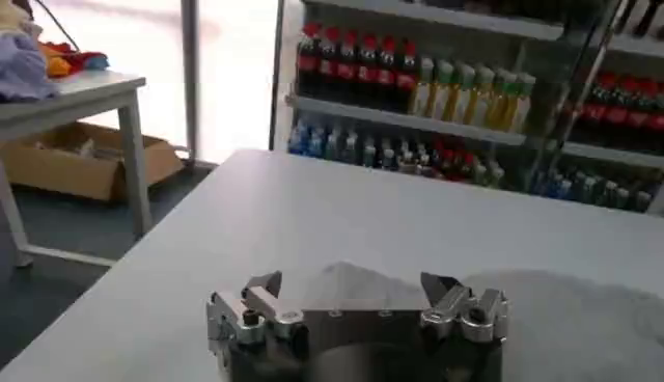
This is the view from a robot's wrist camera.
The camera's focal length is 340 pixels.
- Find the distance between pixel (160, 309) and the camera. Give it in millimetres.
- 246 mm
- How far does the T-shirt at (348, 280) sit from pixel (376, 181)? Give it in millimetres.
- 230 mm
- How far back from the T-shirt at (348, 280) is pixel (518, 113) along the optical axis? Give it in millimetres.
- 930 mm
- Could you figure out which of pixel (599, 193) and pixel (39, 188) is farther away?
- pixel (39, 188)
